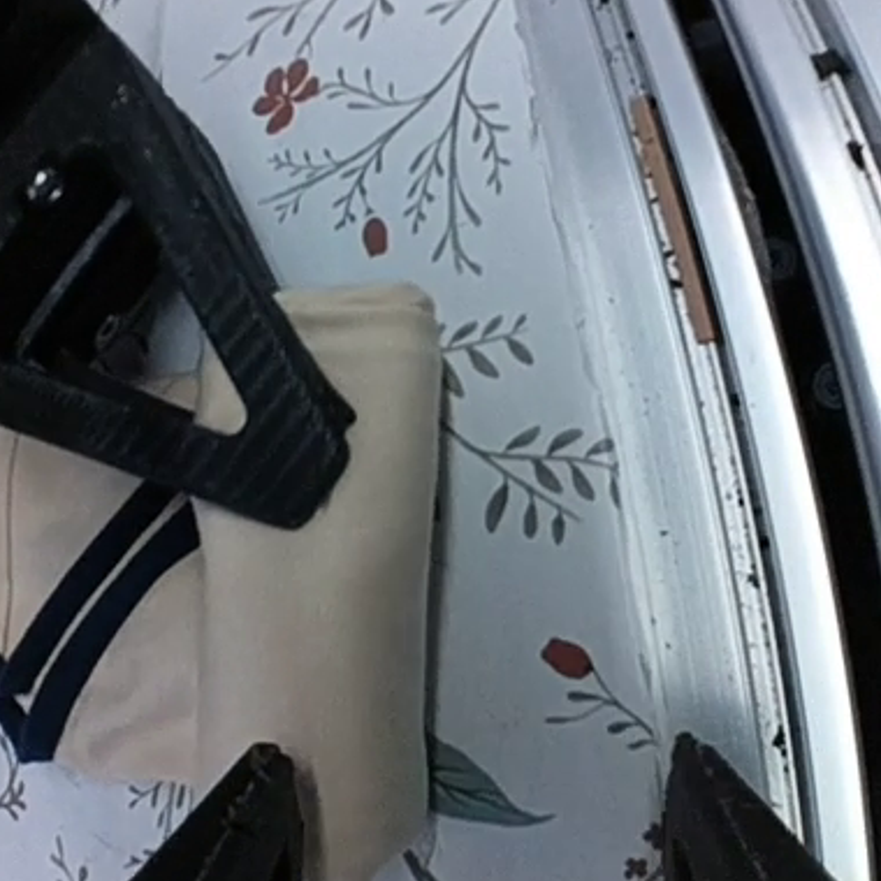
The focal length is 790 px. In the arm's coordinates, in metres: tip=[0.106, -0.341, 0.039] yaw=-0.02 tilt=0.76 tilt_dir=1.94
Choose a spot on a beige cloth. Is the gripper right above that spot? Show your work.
Beige cloth: pixel (284, 636)
Going straight down, the gripper lands at: (547, 737)
Offset right in the picture ≈ -0.030 m
Offset up in the picture ≈ 0.018 m
Picture right, in the arm's axes = (cos(yaw), sin(yaw)) = (cos(-0.02), sin(-0.02)) = (1.000, -0.020)
Picture up, in the arm's axes = (-sin(yaw), cos(yaw)) = (0.020, 1.000)
Move = offset right × picture right + offset up × picture up = -0.030 × (1.000, -0.020) + 0.018 × (0.020, 1.000) = (-0.030, 0.019) m
Target = tip + move = (0.106, -0.341) + (-0.030, 0.019) = (0.076, -0.322) m
Distance to move = √((-0.030)² + 0.019²) = 0.036 m
Lined up (within 0.02 m)? 0.036 ≥ 0.02, so no
